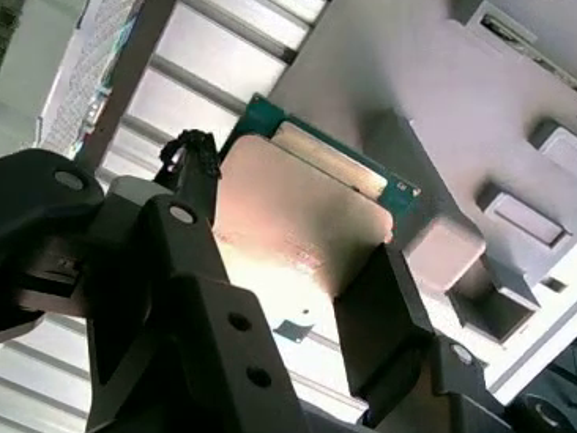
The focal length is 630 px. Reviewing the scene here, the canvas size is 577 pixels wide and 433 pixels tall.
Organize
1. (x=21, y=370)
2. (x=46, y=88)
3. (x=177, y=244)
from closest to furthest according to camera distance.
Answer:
1. (x=177, y=244)
2. (x=46, y=88)
3. (x=21, y=370)

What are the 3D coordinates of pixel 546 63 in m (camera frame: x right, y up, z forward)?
(0.140, 0.083, 0.356)

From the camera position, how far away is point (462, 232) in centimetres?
24.8

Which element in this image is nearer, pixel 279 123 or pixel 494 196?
pixel 279 123

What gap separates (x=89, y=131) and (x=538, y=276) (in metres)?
0.301

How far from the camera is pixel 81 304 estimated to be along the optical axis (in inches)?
4.24

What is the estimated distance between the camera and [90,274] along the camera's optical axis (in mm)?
107

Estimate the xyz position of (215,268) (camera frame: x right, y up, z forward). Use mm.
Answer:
(-12, -9, 102)

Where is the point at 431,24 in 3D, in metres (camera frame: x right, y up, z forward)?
(0.076, 0.103, 0.349)

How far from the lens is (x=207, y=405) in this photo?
0.246 feet

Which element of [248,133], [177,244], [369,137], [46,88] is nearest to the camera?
[177,244]

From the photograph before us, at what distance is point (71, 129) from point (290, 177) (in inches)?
6.86

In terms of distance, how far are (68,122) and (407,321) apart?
0.188 meters

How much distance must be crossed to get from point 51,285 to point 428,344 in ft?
0.245

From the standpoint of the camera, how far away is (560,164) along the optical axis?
37.7 cm

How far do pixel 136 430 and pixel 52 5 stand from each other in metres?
0.147

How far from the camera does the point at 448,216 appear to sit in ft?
0.810

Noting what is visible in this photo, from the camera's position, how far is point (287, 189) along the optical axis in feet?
0.482

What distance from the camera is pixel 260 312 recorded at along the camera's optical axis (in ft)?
0.305

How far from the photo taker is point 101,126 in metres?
0.351

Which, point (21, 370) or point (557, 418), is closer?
point (557, 418)

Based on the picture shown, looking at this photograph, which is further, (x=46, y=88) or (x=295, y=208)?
(x=46, y=88)

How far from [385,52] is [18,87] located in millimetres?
220
